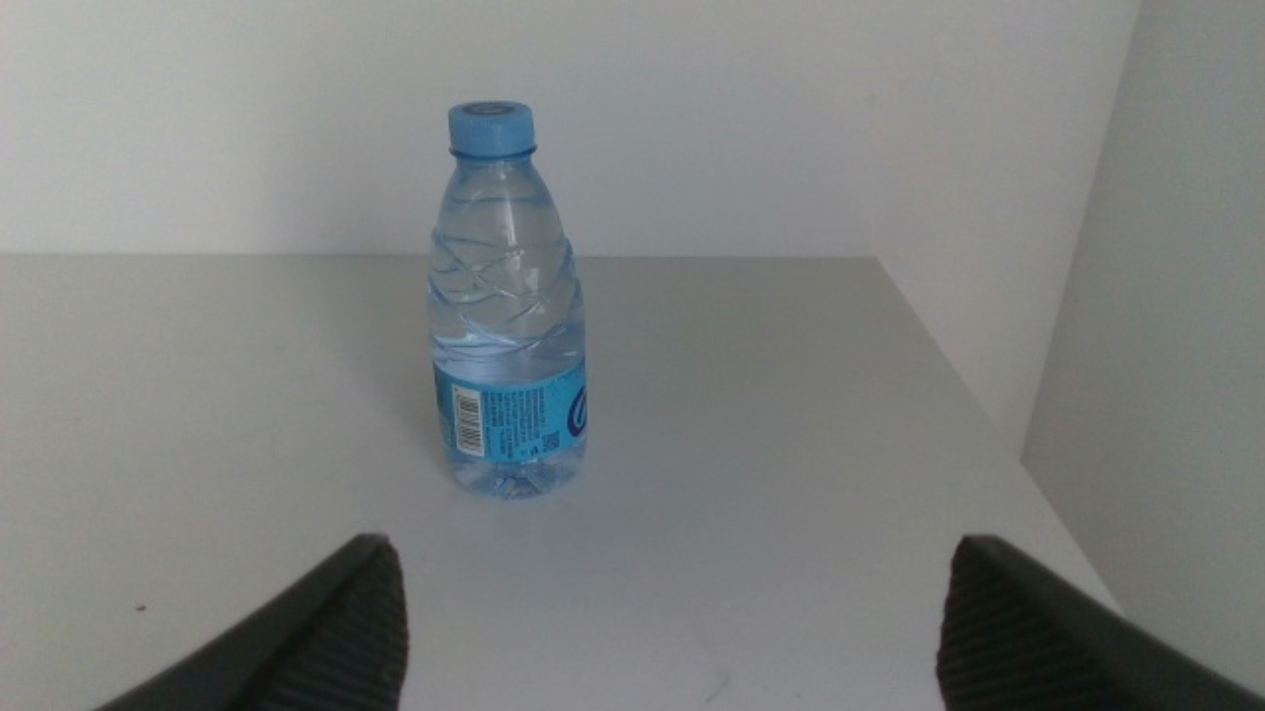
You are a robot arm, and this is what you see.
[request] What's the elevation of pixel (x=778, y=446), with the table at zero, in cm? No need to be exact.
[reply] ~0 cm
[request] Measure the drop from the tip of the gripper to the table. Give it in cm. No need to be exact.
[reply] ~18 cm
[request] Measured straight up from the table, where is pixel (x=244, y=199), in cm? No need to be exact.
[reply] ~4 cm
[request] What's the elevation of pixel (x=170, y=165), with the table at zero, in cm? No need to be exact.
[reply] ~6 cm
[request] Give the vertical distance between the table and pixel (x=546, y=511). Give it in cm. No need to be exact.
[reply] ~0 cm
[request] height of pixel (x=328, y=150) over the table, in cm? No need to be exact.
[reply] ~8 cm
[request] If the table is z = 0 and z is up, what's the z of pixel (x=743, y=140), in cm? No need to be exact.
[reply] ~9 cm
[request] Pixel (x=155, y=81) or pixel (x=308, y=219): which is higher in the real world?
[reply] Pixel (x=155, y=81)
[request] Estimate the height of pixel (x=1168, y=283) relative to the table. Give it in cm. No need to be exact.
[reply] ~3 cm
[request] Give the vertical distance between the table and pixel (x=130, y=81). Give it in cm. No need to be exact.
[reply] ~12 cm
